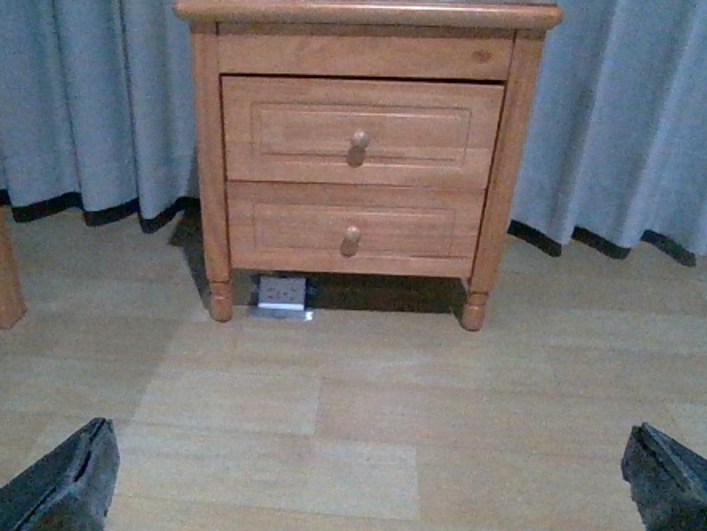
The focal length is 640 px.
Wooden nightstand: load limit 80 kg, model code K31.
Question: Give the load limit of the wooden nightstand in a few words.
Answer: 80 kg

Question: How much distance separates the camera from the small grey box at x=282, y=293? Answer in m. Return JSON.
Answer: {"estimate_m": 1.098}

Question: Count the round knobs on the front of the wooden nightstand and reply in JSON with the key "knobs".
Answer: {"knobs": 2}

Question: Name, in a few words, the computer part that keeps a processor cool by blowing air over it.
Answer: A cooling fan

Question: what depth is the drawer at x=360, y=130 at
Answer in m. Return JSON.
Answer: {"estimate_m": 0.905}

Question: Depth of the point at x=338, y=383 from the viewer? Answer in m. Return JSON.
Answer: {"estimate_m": 0.927}

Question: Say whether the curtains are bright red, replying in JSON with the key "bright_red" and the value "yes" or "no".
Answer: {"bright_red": "no"}

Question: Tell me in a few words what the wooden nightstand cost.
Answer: Can't tell from the photo.

